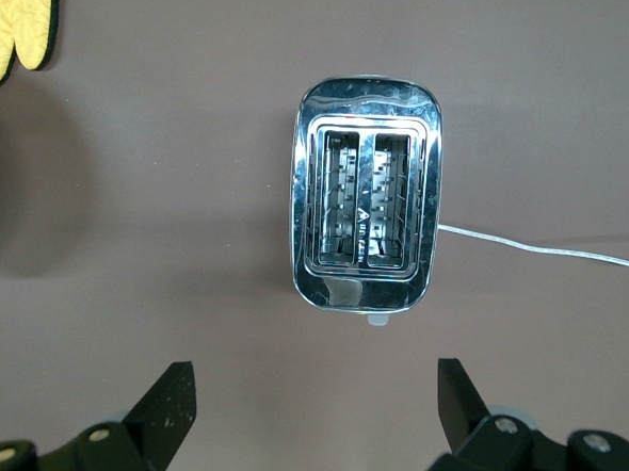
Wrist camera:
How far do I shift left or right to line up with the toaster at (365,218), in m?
Right 0.036 m
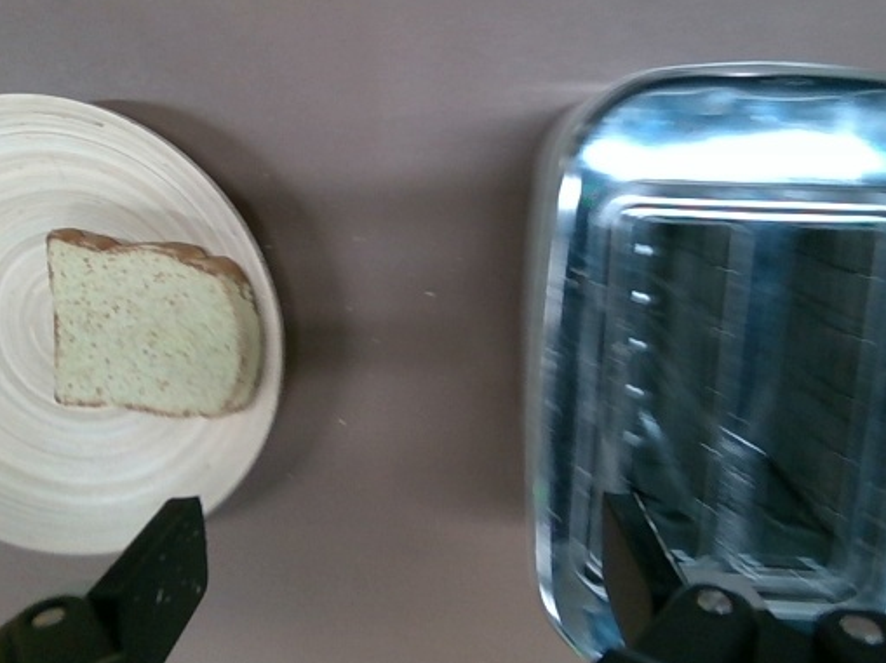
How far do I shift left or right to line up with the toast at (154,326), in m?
Left 0.172 m
